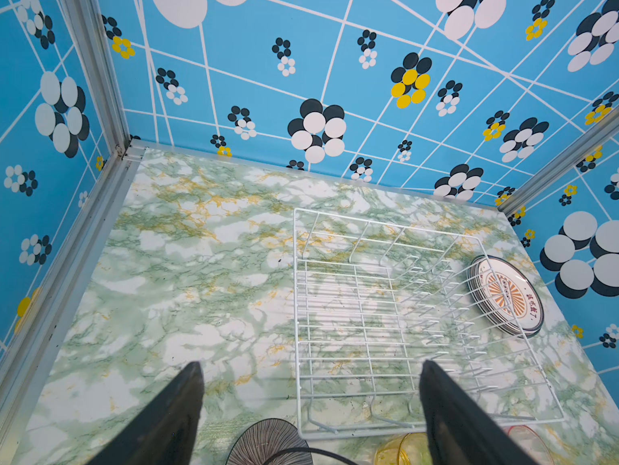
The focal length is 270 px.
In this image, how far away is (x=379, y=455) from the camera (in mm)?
444

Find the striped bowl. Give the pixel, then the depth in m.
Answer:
[268,449], 0.381 m

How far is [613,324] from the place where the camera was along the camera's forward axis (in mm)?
693

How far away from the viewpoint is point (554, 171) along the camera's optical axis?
822 millimetres

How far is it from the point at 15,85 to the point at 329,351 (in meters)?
0.60

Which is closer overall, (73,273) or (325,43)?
(73,273)

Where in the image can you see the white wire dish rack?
(298, 329)

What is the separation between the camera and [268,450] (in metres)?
0.38

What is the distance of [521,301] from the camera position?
0.68 meters

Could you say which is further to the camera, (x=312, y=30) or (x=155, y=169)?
(x=155, y=169)

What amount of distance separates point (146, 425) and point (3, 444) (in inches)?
18.67

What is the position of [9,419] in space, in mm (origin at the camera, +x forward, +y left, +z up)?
(366, 387, -224)

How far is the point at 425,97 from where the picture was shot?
0.64m

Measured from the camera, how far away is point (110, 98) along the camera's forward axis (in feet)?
1.78

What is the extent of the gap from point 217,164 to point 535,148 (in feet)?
2.96

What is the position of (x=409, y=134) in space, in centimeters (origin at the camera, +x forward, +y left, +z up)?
(71.7, -26.9, 24.8)

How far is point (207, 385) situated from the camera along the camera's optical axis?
1.408 ft

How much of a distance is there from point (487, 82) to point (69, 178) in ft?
2.96

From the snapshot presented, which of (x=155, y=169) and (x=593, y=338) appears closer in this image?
(x=155, y=169)
